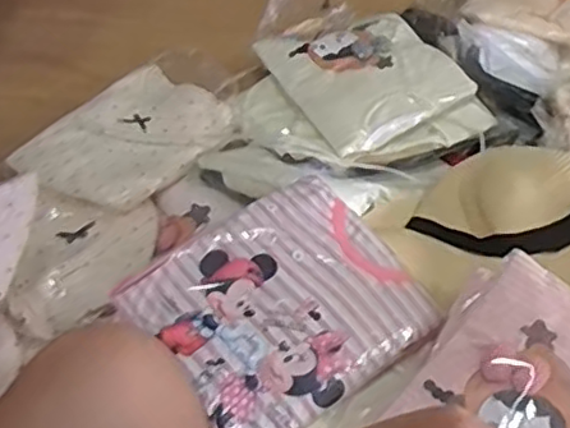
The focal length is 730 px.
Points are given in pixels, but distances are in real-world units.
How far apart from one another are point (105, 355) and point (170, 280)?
0.184 metres

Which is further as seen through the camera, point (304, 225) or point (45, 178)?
point (45, 178)

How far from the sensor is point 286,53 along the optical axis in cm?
106.2

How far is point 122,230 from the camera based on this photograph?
865mm

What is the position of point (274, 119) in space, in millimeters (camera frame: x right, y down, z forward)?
(-15, -129, 991)

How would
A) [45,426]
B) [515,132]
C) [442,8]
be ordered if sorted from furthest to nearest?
[442,8]
[515,132]
[45,426]

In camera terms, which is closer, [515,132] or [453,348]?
[453,348]

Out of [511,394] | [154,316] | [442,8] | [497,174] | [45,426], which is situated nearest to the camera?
[45,426]

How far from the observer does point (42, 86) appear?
1.091 m

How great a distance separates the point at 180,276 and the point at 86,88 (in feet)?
1.567

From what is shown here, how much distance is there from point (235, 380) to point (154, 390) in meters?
0.135

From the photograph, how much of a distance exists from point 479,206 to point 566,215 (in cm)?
10.0

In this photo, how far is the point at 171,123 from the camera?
3.291 ft

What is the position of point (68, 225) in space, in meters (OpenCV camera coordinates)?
(-0.254, 0.013, 0.862)

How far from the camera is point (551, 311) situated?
67.4 centimetres

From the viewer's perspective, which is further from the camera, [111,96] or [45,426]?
[111,96]

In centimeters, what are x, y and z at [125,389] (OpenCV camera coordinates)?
(-12.0, 13.2, 56.2)

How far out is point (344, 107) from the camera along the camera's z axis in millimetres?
983

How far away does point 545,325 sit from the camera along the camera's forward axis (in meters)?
0.669

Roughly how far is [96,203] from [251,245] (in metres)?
0.225

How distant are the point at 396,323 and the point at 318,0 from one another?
66.2 centimetres

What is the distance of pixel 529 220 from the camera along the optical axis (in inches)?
34.20

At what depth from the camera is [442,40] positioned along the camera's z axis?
1164mm
